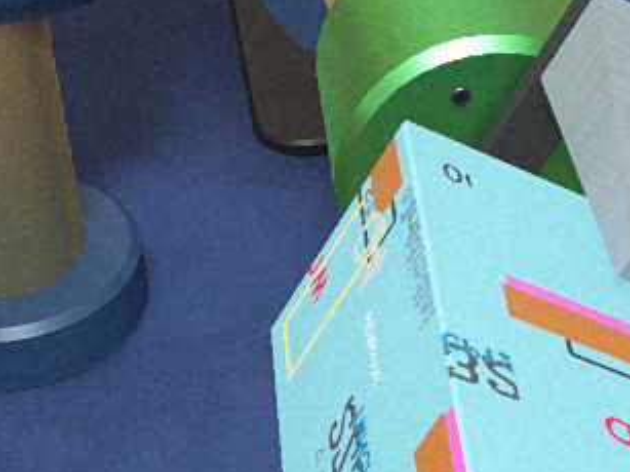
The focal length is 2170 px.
Which one is less deep in the scene, the spot at (103, 163) or the spot at (614, 105)?
Answer:
spot at (614, 105)
How far is the spot at (60, 202) from me, looking through this camera? (Unit: m)
Answer:
0.91
From the camera's point of view, which is nearer: the spot at (341, 154) or the spot at (442, 249)?
Answer:
spot at (442, 249)
Camera distance of the spot at (450, 341)? (Unit: m)
Answer:
0.39
Estimate the distance between the camera and the spot at (107, 150). (Unit: m)
Answer:
1.05
Between the spot at (103, 163) and the spot at (341, 154), how far is it? (Unit: m)
Answer:
0.54
